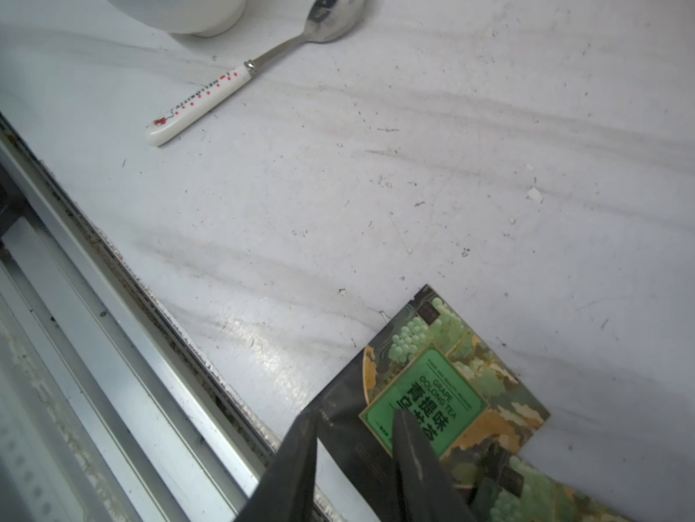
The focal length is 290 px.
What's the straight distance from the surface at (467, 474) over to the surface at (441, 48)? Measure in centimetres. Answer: about 22.5 centimeters
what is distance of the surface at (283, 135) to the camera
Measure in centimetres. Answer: about 19.1 centimeters
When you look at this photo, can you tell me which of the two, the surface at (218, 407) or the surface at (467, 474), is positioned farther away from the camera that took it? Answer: the surface at (218, 407)
